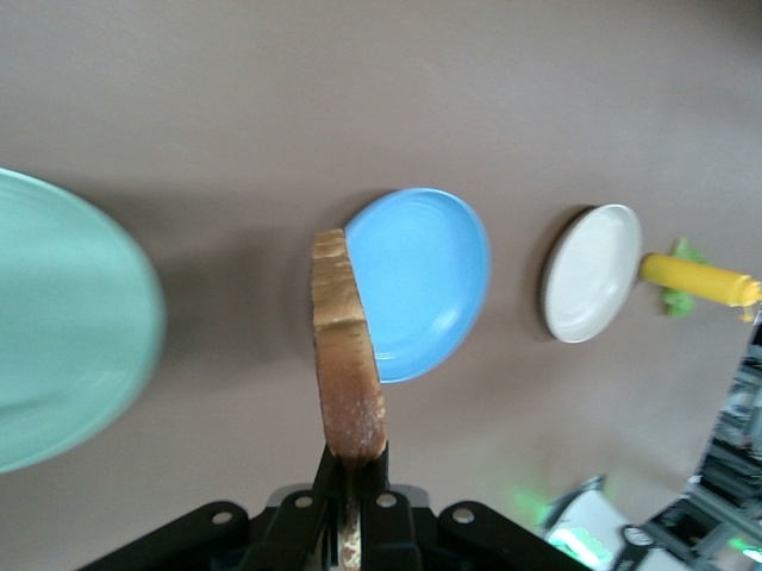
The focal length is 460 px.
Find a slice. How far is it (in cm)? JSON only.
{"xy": [345, 345], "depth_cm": 14.6}
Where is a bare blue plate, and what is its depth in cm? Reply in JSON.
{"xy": [423, 280], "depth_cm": 48.7}
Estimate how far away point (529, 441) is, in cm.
73.1
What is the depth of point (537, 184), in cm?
54.2
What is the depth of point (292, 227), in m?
0.389
